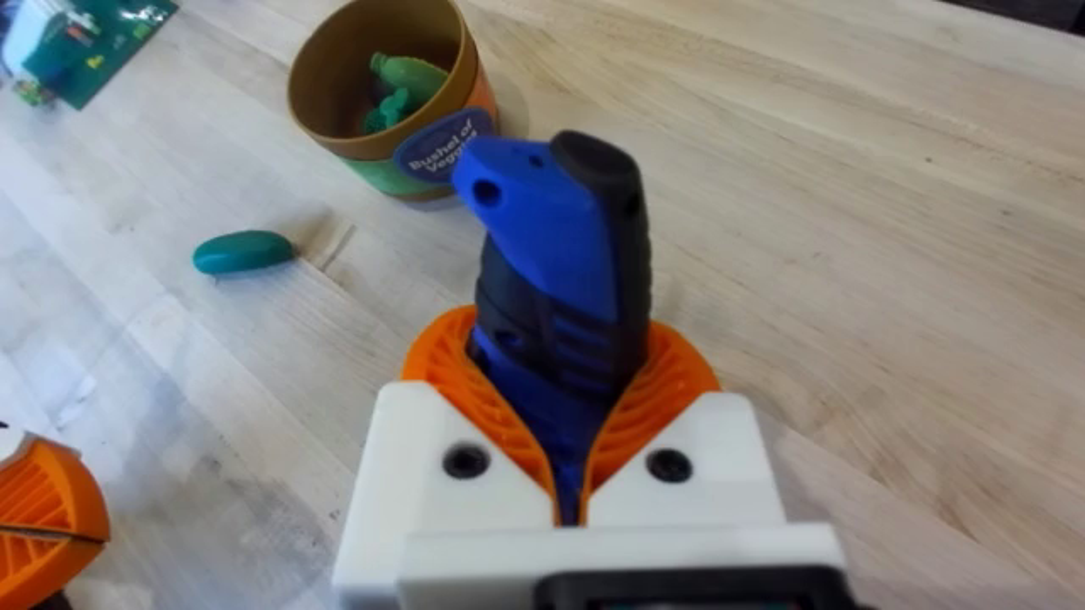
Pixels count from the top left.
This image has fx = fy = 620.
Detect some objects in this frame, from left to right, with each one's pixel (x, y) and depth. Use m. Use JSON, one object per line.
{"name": "green toy vegetable", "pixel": [243, 249], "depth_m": 0.494}
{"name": "green toy vegetable", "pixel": [397, 105], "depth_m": 0.446}
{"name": "green toy vegetable", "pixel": [422, 80], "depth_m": 0.450}

